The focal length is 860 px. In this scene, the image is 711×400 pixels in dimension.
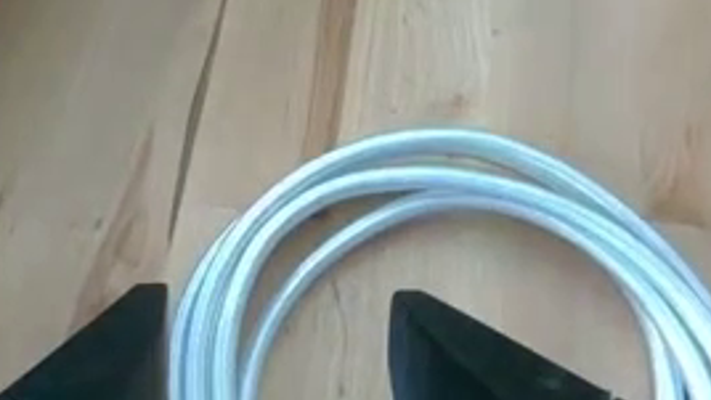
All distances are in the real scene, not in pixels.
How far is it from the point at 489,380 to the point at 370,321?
0.515 feet

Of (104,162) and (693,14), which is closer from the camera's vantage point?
(104,162)

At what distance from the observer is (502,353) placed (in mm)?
89

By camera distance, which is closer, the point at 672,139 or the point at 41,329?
the point at 41,329

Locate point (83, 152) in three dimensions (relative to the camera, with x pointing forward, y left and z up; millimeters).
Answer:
(258, 85, 15)

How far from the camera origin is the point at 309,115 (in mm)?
268

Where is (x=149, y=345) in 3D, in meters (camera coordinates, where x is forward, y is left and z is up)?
(0.087, 0.021, -0.015)

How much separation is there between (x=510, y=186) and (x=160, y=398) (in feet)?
0.547

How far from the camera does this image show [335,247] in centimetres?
24.1

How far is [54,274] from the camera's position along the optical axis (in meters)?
0.239

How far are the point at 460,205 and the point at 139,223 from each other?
92mm

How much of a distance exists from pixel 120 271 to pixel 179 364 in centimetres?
3.5

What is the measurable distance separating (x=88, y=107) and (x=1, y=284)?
0.064 metres

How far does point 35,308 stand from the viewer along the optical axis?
234 mm

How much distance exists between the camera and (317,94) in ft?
0.891

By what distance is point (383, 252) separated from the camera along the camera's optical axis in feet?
0.812

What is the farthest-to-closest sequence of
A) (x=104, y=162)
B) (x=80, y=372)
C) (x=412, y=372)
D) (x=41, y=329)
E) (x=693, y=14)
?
1. (x=693, y=14)
2. (x=104, y=162)
3. (x=41, y=329)
4. (x=412, y=372)
5. (x=80, y=372)

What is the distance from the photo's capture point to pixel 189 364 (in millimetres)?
219

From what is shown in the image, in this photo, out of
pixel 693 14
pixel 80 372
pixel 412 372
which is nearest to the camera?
pixel 80 372

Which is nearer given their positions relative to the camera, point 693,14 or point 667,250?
point 667,250

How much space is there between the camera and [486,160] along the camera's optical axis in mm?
259

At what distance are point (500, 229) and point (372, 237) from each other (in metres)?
0.036

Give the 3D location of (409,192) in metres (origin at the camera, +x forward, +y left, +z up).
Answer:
(0.250, -0.014, 0.002)
